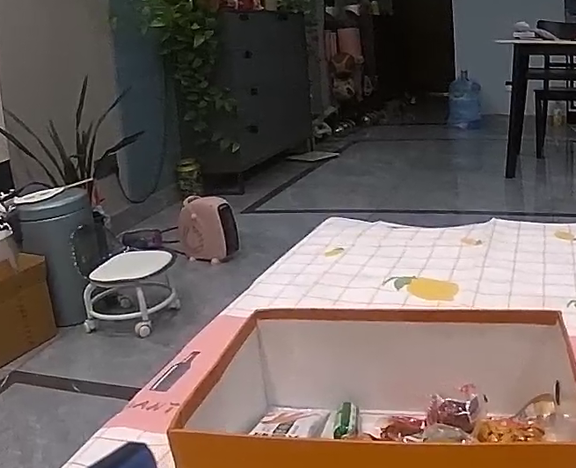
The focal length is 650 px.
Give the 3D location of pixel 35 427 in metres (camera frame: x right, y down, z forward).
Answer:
(-0.603, 0.436, 1.424)

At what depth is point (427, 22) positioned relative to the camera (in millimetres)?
5804

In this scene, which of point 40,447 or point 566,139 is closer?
point 40,447

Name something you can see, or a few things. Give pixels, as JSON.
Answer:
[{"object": "snacks", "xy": [426, 423]}]

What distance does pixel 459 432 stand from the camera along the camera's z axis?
1.652 ft

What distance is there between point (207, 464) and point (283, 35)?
3808mm

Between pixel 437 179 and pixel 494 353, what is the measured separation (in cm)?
296.4

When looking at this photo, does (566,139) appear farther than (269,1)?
Yes

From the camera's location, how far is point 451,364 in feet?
1.957

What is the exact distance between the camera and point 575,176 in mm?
3352

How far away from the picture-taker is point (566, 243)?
105.6 cm

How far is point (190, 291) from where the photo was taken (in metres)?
2.174

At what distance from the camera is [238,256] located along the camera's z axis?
246.2 cm

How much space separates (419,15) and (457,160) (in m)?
2.538

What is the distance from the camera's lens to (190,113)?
337.5 cm

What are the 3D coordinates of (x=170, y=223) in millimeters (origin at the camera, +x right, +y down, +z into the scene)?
(-535, -54, 2970)

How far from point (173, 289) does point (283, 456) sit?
5.283 feet
